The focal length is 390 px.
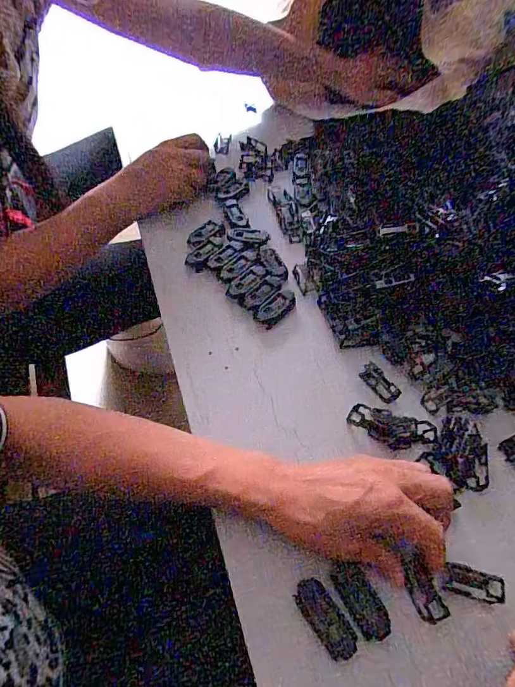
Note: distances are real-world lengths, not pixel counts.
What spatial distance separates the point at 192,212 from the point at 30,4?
0.258m

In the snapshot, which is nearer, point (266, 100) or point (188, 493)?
point (188, 493)

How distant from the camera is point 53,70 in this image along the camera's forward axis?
642mm

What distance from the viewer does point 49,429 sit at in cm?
28.6

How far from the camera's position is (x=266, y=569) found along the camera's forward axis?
28.2 cm

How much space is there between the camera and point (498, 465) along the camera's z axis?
0.330m

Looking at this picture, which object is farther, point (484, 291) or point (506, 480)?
point (484, 291)

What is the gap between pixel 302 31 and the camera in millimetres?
588

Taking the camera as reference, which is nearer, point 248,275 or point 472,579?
point 472,579

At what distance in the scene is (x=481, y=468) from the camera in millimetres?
325

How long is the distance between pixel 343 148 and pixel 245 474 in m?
0.455

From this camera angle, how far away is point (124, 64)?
594 millimetres

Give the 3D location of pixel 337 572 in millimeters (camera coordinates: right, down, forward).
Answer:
(57, 164, 278)

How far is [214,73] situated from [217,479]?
0.649m

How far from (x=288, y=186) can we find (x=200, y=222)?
0.439 ft

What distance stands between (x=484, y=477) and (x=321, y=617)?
0.172 meters

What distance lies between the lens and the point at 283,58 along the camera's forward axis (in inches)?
23.96

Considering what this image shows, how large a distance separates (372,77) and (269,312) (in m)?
0.492

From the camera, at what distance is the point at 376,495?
25.6 cm

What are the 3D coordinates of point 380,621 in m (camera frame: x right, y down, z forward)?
(0.084, 0.189, 0.265)

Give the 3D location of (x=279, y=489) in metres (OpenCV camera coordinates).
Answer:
(0.016, 0.102, 0.272)

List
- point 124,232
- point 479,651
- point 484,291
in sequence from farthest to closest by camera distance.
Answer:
point 124,232, point 484,291, point 479,651

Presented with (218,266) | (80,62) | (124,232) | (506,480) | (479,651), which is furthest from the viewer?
(80,62)
